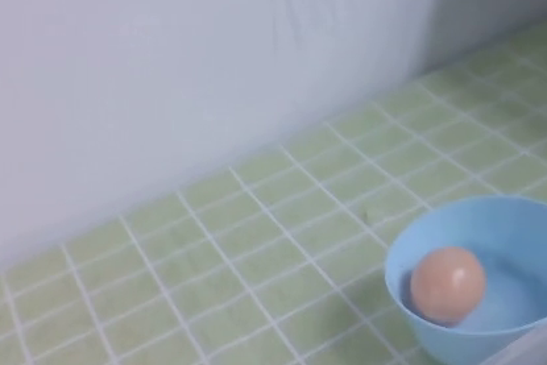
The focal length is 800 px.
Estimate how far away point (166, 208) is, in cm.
67.7
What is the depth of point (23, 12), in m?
0.577
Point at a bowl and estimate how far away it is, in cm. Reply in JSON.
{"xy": [535, 253], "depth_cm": 50.5}
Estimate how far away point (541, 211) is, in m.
0.501
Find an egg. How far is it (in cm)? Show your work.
Pixel: (448, 281)
Edges: (410, 285), (484, 285)
Span in pixels = 484 − 410 = 74 px
Real span ≈ 4.4 cm
Depth = focal length × real span / span in pixels = 800 × 4.4 / 74 = 47.6 cm
